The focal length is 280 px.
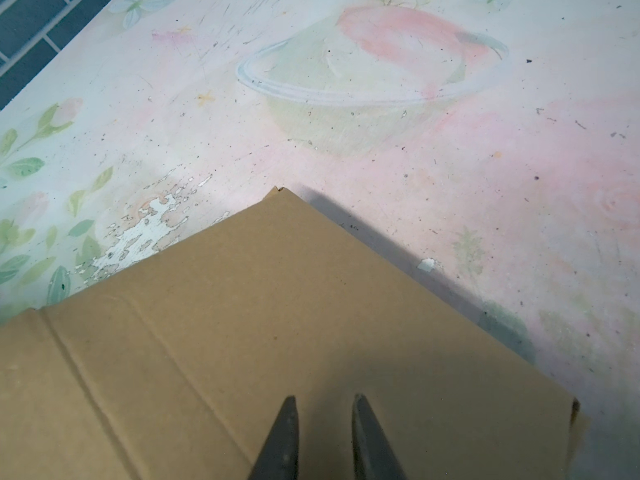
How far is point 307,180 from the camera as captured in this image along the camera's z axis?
0.252m

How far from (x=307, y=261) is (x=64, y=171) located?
33.0 cm

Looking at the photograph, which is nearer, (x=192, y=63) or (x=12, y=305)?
(x=12, y=305)

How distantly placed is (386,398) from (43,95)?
538mm

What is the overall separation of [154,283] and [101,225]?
0.188 m

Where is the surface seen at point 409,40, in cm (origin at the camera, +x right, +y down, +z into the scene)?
(9.4, -19.4, 29.8)

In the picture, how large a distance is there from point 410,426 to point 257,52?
37.2 centimetres

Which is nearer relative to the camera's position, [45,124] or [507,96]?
[507,96]

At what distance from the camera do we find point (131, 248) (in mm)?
258

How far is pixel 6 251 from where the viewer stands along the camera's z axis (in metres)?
0.285

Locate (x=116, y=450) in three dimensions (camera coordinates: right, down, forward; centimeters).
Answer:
(-7.5, 7.2, 9.9)

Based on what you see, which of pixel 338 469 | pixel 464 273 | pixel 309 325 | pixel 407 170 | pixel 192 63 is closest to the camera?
pixel 338 469

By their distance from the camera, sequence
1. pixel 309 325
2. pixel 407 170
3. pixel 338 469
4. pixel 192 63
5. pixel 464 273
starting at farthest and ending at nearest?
pixel 192 63 → pixel 407 170 → pixel 464 273 → pixel 309 325 → pixel 338 469

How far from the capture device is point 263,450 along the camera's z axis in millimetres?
69

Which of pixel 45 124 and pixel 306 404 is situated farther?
pixel 45 124

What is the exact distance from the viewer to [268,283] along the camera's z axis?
0.486 ft

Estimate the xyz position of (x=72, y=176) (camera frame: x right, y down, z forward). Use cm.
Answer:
(-27.2, -6.4, 31.0)

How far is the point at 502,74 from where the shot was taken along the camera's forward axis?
0.259 m

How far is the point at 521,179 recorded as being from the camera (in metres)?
0.217

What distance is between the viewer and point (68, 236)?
0.277m

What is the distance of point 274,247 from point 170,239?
14.2 centimetres

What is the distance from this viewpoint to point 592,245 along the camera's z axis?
0.622 ft

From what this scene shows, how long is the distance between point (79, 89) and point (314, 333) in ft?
1.486
